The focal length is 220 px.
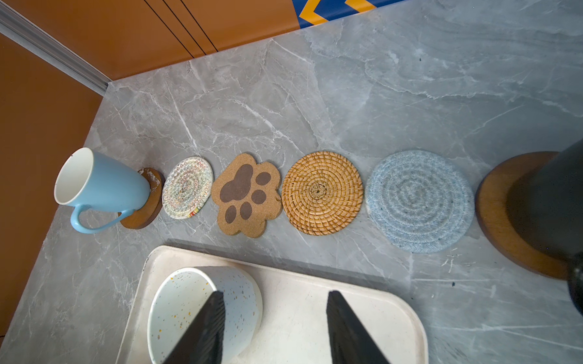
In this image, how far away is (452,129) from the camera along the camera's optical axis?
0.27 meters

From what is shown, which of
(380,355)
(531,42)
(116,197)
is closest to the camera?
(380,355)

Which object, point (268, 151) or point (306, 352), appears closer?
point (306, 352)

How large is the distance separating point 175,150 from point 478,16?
20.01 inches

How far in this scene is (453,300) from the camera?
222 millimetres

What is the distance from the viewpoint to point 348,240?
26.8cm

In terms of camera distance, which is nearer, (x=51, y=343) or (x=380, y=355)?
(x=380, y=355)

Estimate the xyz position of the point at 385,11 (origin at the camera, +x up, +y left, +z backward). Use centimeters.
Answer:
(25.2, -14.7, -35.1)

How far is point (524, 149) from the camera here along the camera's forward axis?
0.24 meters

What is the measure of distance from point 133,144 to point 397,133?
52.0 cm

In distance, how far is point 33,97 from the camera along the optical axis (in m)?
0.49

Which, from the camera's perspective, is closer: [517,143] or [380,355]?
[380,355]

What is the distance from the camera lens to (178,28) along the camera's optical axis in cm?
45.2

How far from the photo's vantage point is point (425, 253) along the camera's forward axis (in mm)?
240

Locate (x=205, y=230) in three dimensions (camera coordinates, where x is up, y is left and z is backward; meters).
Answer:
(-0.071, 0.135, -0.338)

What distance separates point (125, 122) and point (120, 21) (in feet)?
0.66

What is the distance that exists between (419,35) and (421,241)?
0.27 m

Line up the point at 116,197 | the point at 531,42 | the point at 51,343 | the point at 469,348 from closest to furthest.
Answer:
the point at 469,348, the point at 531,42, the point at 116,197, the point at 51,343

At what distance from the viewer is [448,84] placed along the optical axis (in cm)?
28.5

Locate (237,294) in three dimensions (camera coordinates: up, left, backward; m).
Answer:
(-0.105, 0.055, -0.220)

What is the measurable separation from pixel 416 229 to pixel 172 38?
1.922 feet

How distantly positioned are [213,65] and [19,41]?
474 mm

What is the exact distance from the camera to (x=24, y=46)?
476mm
